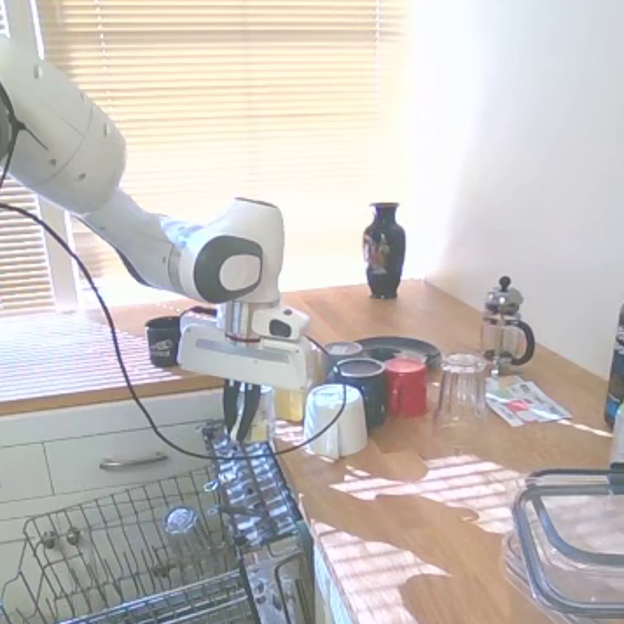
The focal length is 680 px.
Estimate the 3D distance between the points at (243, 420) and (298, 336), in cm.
16.9
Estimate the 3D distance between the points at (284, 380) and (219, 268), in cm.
20.7
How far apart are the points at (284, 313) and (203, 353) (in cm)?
13.7
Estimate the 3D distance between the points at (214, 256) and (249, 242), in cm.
6.2
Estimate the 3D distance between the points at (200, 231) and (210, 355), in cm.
20.7
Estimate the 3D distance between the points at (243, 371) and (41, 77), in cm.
48.2
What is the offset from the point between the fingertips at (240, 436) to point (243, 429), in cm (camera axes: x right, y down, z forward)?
0.6, -1.2, -1.9
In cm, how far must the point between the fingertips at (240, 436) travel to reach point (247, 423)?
3.3
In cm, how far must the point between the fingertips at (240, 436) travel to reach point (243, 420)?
3.5
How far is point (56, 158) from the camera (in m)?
0.63
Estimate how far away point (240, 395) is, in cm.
101.2
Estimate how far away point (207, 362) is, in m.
1.00
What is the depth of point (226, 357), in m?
0.98
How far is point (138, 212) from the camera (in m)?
0.87
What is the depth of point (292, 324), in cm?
92.6
